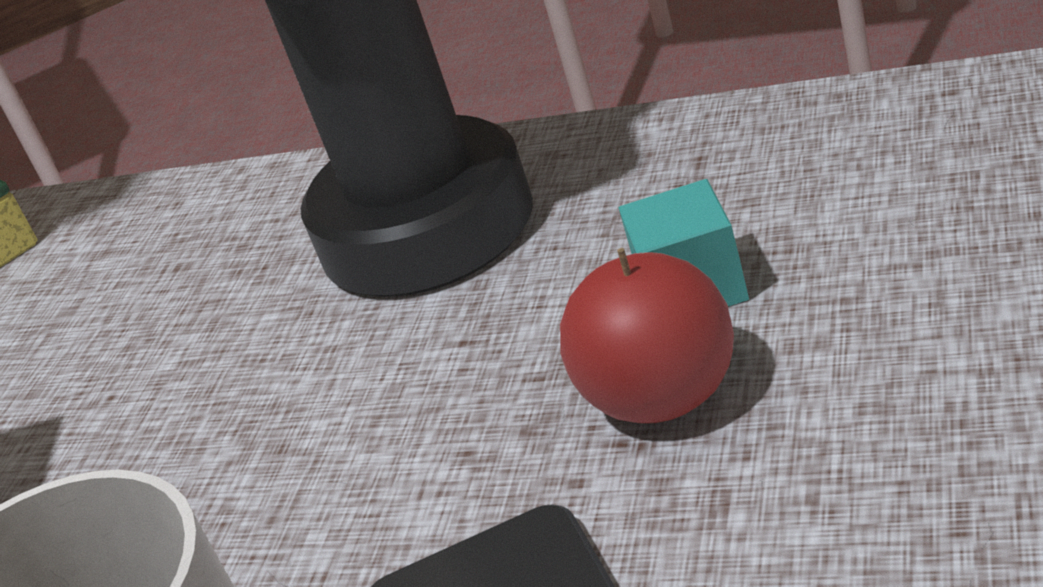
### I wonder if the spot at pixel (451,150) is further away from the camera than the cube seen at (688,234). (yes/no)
yes

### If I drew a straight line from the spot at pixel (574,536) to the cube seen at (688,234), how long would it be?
My estimate is 13 cm.

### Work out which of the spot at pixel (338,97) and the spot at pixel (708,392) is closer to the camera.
Closer: the spot at pixel (708,392)

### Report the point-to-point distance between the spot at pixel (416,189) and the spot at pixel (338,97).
Estimated: 5 cm.

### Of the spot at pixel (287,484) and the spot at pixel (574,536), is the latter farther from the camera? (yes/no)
no

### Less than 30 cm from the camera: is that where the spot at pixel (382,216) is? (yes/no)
no

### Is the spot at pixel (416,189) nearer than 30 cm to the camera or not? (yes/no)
no

